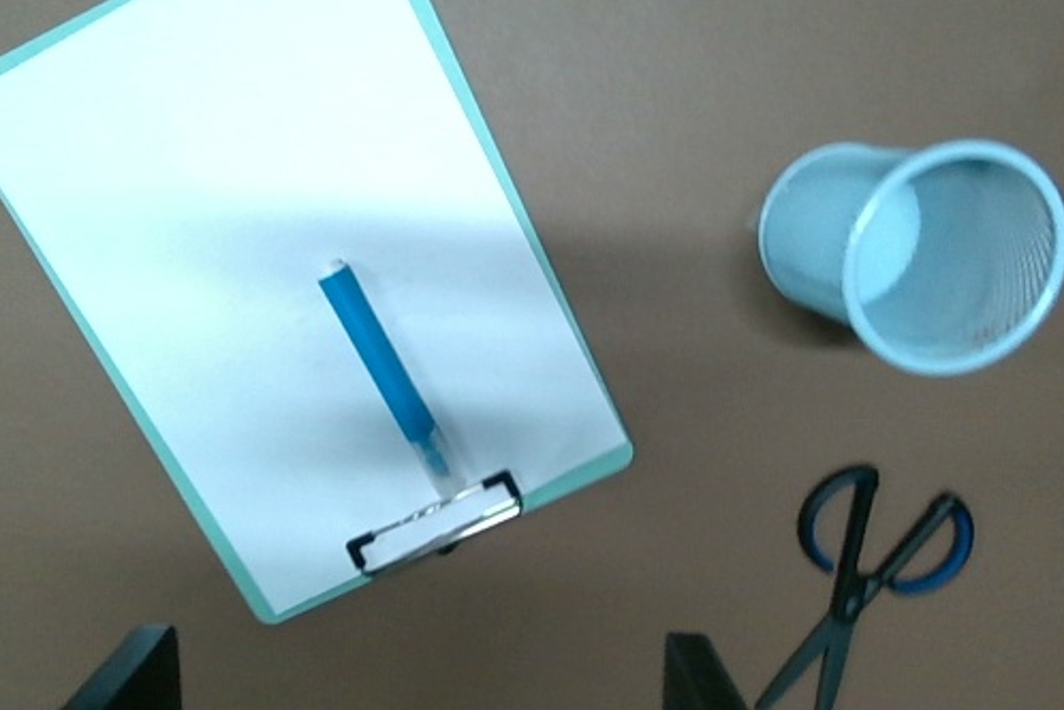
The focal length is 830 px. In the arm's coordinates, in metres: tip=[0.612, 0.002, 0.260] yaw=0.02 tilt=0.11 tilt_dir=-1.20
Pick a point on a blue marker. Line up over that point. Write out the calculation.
Blue marker: pixel (377, 373)
Going straight down, the gripper lands at: (438, 361)
Gap right in the image: about -0.029 m
Gap up in the image: about -0.002 m
Image right, in the arm's axes = (cos(yaw), sin(yaw)) = (cos(0.02), sin(0.02)) = (1.000, 0.020)
Image up, in the arm's axes = (-sin(yaw), cos(yaw)) = (-0.020, 1.000)
Move = gap right * image right + gap up * image up = -0.029 * (1.000, 0.020) + (-0.002) * (-0.020, 1.000) = (-0.029, -0.003) m
Target = tip + move = (0.612, 0.002) + (-0.029, -0.003) = (0.583, -0.001) m
Length of the move = sqrt((-0.029)^2 + (-0.003)^2) = 0.029 m
Lined up already (within 0.02 m)? 0.029 >= 0.02, so no
